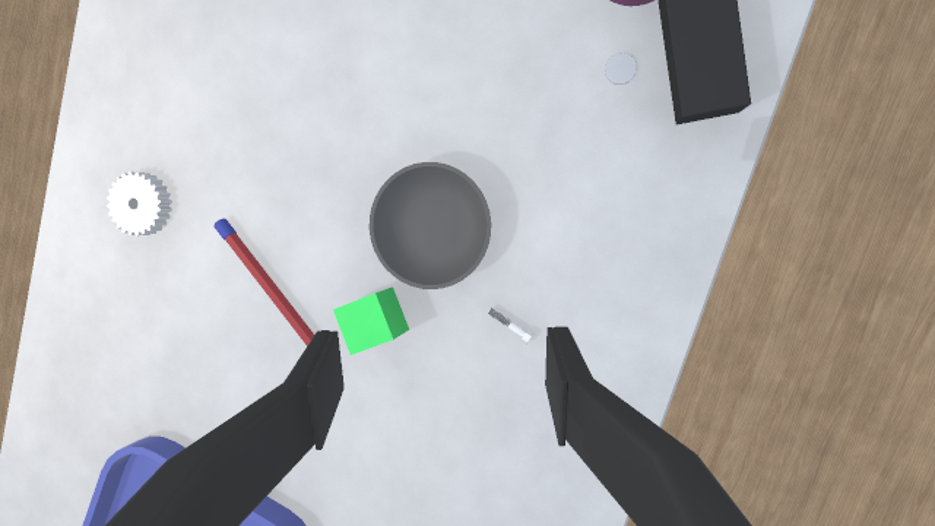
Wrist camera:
Prompt: Robot, how far are your fingertips from the box at (704, 59), in cm? Digits only.
Response: 25.8

Prompt: The gripper should point straight at point (281, 37). How far must it move in each in-plane direction, in cm? Digits only. Positive means right and up.
Response: [-13.2, +9.7]

Prompt: how much left or right till im lined up with the gear
Use cm. Digits only. Positive means right.
Response: -25.3

Prompt: Tell me how far the end effector's fingertips are from the bowl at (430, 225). Use cm. Digits only.
Response: 23.5

Prompt: Along the approach direction, how far must the gripper still advance to reach the gear, in cm? Digits only.
Response: 28.0

